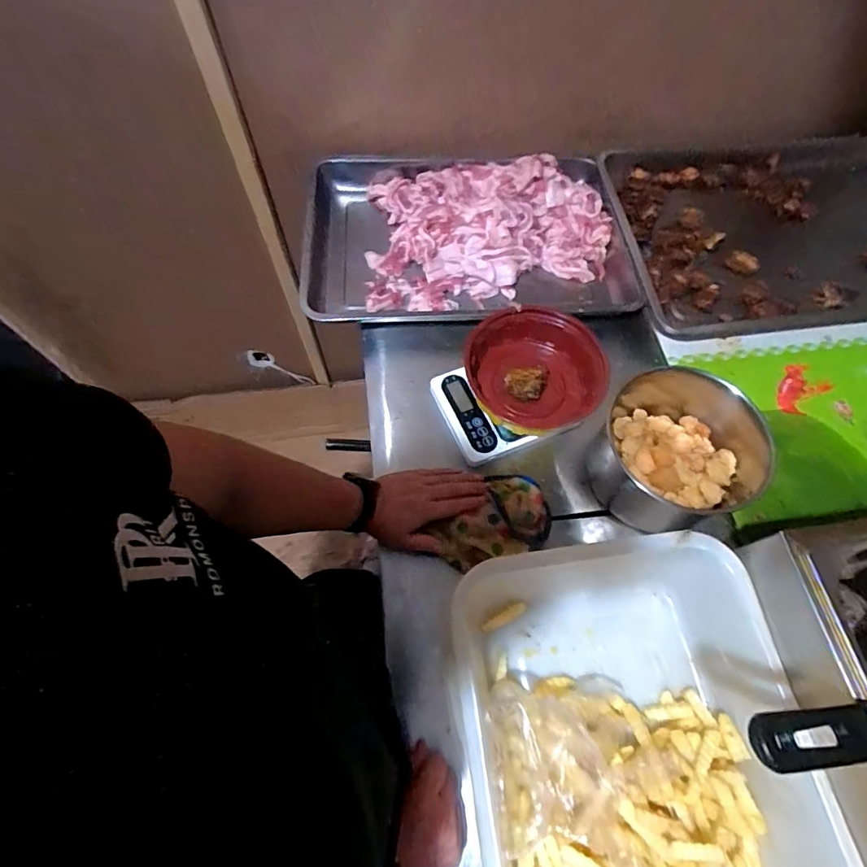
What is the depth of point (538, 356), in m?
0.606
